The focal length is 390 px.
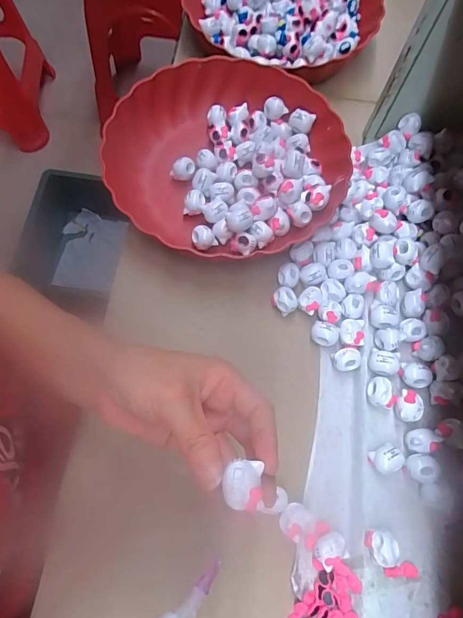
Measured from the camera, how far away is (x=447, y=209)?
15.18 inches

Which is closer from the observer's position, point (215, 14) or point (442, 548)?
point (442, 548)

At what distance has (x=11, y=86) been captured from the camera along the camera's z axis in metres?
1.200

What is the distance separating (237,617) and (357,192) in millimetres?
397

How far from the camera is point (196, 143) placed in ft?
1.515

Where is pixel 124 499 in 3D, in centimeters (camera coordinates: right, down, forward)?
(-9.4, 16.8, 33.5)

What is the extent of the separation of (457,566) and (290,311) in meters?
0.244

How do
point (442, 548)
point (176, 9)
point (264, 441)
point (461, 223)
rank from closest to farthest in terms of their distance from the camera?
point (264, 441), point (442, 548), point (461, 223), point (176, 9)

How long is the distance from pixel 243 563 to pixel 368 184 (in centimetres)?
37.7

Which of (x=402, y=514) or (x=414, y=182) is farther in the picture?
(x=414, y=182)

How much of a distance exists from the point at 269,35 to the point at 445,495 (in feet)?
1.690

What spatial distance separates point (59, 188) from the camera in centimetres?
113.6

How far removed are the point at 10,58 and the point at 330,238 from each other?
1.466m

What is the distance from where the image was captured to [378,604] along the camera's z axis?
0.287 m

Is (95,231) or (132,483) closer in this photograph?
(132,483)

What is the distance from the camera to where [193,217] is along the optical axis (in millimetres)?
416

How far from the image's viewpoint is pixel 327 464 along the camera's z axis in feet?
1.113

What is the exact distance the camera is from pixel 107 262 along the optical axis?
3.966 ft

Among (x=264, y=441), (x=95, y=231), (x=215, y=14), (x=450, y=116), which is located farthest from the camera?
(x=95, y=231)

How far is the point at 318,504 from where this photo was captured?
1.064ft

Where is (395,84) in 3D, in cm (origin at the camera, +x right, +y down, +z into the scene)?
(16.3, -22.1, 40.1)

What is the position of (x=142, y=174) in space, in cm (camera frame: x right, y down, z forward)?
(-9.9, -14.7, 43.8)

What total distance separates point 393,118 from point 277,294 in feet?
0.777
